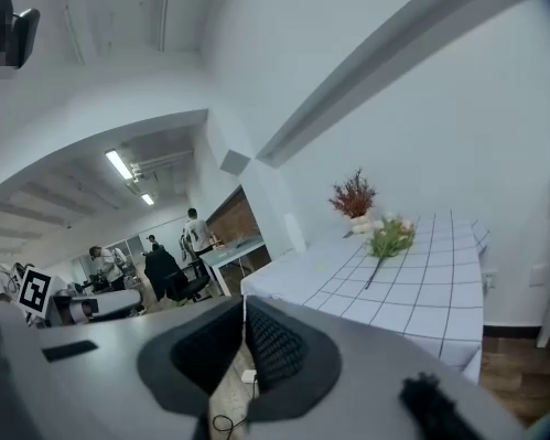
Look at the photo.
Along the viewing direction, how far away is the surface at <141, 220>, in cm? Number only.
457.5
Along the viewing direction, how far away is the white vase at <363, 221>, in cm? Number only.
74.3
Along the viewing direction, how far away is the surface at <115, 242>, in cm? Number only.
404.7
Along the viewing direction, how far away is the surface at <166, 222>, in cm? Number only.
500.4
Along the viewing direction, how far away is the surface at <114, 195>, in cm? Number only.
369.6
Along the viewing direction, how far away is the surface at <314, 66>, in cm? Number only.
63.6
